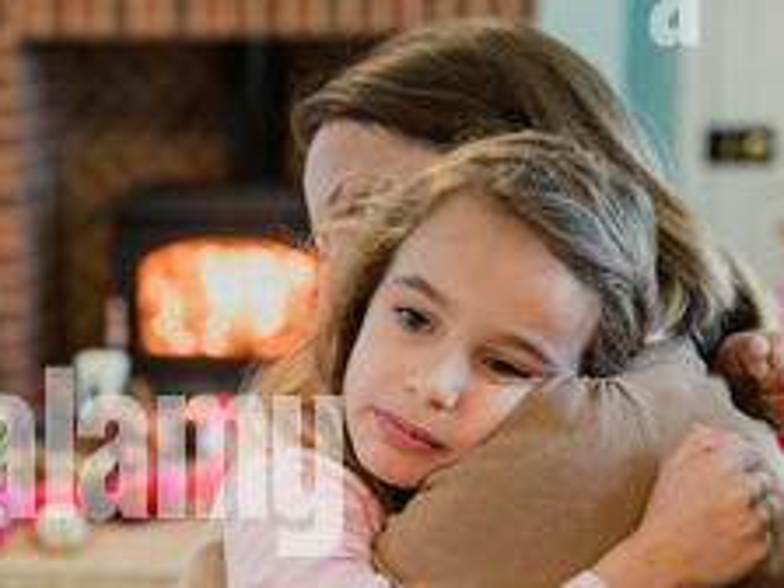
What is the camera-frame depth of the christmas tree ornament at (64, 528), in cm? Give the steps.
Opposite edges: (33, 528), (88, 528)
Physical span across the view ≈ 6.0 cm
Span in pixels = 88 − 33 = 55 px
Focal length ≈ 1830 px
Distance from the camera = focal length × physical span ÷ span in pixels = 1830 × 6.0 ÷ 55 = 199.6 cm
